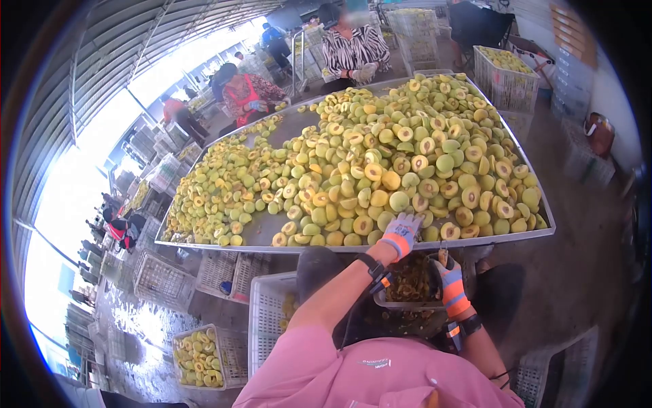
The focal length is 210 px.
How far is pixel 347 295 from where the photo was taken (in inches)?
15.98

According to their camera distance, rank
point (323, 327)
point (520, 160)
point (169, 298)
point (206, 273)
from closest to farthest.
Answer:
point (323, 327), point (520, 160), point (206, 273), point (169, 298)

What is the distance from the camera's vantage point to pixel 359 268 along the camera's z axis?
44.1 cm

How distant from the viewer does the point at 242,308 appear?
1220mm

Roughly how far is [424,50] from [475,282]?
7.099ft

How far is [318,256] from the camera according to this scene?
0.53 m

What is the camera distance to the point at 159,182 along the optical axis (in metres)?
2.38

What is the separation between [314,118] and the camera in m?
1.32

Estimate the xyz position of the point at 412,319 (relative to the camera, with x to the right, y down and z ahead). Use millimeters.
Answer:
(376, 478, 830)

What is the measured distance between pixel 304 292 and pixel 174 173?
10.668 ft

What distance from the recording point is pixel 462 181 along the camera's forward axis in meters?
0.55

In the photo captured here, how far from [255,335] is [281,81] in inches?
189.79

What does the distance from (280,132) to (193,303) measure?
1570mm

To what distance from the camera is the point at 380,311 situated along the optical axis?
2.924ft

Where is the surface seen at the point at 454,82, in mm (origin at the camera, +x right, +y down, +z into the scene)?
(627, -674, 757)

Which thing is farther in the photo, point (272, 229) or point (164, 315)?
point (164, 315)

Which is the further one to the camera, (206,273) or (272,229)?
(206,273)

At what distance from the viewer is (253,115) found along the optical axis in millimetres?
1762

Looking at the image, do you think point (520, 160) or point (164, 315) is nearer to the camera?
point (520, 160)

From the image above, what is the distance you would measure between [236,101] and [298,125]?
87.8 cm

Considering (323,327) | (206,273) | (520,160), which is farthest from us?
(206,273)

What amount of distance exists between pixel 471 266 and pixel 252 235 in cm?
89.3

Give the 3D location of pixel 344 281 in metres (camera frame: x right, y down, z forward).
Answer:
(0.028, 0.135, 0.415)
